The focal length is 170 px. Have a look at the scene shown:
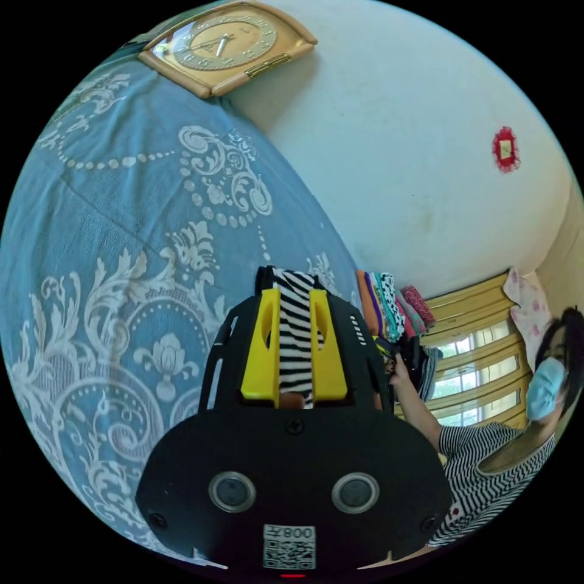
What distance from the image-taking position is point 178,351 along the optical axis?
8.67 inches

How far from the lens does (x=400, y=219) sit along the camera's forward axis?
3.812ft

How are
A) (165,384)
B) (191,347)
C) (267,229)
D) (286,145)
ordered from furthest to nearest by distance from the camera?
(286,145) → (267,229) → (191,347) → (165,384)

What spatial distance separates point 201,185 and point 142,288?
27.9 cm

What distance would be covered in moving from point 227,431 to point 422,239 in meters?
1.903

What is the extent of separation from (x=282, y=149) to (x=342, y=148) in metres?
0.336

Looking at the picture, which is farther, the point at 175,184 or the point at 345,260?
the point at 345,260

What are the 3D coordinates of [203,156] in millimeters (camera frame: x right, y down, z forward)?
(-243, -378, 329)

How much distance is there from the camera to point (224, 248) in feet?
1.148

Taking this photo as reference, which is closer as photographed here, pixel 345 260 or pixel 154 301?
pixel 154 301

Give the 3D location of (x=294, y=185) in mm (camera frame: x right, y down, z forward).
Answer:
(3, -579, 780)

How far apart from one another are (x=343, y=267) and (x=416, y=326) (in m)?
1.383

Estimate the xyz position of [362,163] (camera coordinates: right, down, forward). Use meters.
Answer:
(0.415, -0.802, 0.800)

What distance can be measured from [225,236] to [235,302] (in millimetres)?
152

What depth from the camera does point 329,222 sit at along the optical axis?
44.65 inches

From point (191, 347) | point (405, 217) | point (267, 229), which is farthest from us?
point (405, 217)

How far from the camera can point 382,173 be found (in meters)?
0.838

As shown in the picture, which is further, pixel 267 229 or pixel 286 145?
pixel 286 145

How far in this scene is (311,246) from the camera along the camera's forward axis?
2.468 feet

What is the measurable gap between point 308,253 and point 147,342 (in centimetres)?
64.1

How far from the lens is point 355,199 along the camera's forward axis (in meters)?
1.039

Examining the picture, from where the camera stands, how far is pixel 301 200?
80.1cm

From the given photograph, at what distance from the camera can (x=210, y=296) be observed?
29.6 cm
